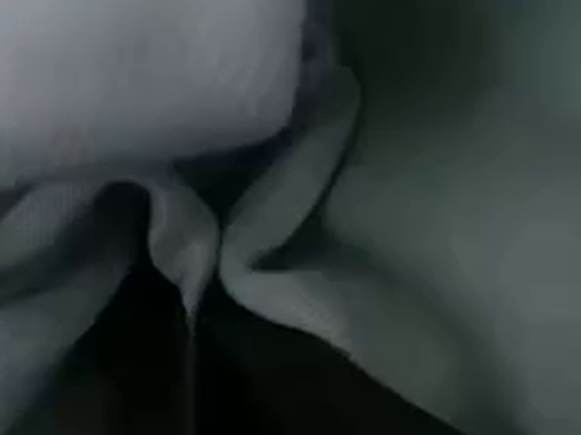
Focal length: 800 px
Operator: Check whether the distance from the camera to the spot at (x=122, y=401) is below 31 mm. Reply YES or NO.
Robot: NO
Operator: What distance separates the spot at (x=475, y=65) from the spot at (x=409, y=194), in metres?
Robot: about 0.02 m
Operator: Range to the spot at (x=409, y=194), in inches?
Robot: about 5 in
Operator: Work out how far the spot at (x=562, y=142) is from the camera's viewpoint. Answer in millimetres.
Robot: about 115 mm
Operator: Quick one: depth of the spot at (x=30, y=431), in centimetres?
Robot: about 6 cm
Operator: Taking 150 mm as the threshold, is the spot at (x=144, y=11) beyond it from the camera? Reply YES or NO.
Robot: NO
